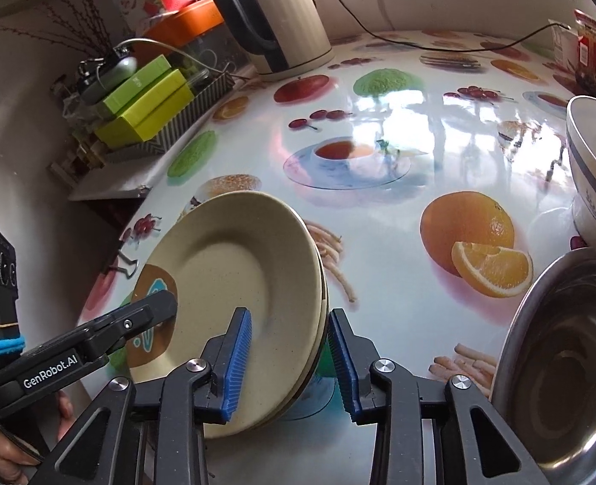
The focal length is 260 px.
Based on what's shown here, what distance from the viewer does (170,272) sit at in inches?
6.59

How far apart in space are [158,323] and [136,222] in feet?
0.681

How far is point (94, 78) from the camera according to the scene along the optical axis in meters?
0.316

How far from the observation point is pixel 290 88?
33.3 cm

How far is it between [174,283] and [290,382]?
0.367 ft

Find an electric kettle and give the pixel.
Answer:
[283,13]

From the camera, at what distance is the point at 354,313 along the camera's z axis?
13.7 cm

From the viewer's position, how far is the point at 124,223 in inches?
33.03

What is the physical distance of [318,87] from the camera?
0.302 metres

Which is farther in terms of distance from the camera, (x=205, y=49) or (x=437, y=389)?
(x=205, y=49)

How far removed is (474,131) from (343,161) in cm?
12.5

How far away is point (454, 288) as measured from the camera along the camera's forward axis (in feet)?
0.400

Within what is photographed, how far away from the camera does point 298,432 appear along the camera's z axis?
109mm

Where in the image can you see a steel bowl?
(564,384)

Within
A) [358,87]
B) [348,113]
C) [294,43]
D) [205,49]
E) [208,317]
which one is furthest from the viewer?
[205,49]

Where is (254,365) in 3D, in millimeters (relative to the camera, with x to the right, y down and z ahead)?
(-19, 55, 107)

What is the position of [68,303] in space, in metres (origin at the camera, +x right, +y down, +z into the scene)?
(-0.907, 0.241, 0.716)

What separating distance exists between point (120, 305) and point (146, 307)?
0.125 meters

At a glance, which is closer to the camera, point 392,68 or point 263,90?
point 392,68
